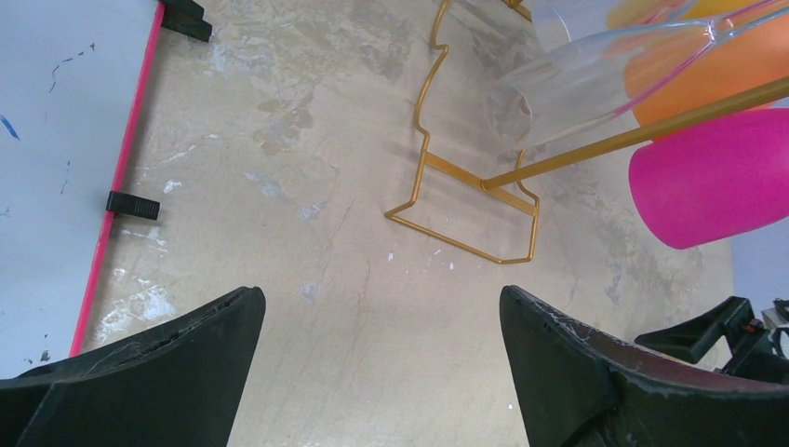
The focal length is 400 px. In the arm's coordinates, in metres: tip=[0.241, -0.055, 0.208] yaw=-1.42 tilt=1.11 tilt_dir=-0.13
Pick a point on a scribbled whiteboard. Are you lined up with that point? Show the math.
Scribbled whiteboard: at (73, 42)
Going straight down, the gripper lands at: (268, 303)
Offset right in the image ≈ -0.132 m
Offset up in the image ≈ 0.141 m
Image right, in the arm's axes = (cos(yaw), sin(yaw)) = (cos(-1.42), sin(-1.42)) = (0.150, -0.989)
Image up, in the arm's axes = (-sin(yaw), cos(yaw)) = (0.989, 0.150)
Move = offset right × image right + offset up × image up = -0.132 × (0.150, -0.989) + 0.141 × (0.989, 0.150) = (0.120, 0.152) m
Goal = tip + move = (0.241, -0.055) + (0.120, 0.152) = (0.361, 0.097) m
Distance to move = √(0.120² + 0.152²) = 0.194 m
Lined up (within 0.02 m)? 0.194 ≥ 0.02, so no
